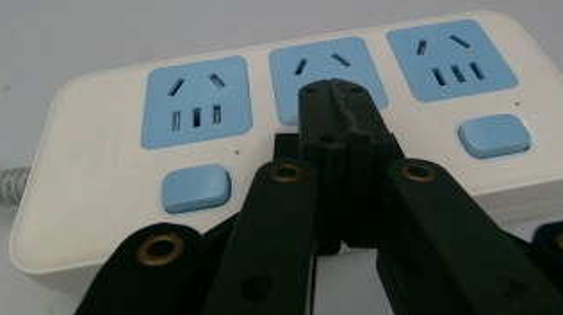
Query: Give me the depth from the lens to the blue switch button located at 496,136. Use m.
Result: Roughly 0.108m.
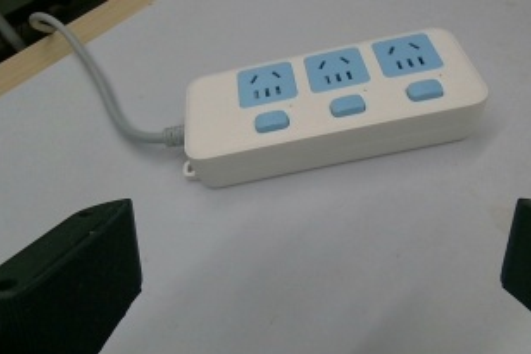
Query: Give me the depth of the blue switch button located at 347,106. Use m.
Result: Roughly 0.202m.
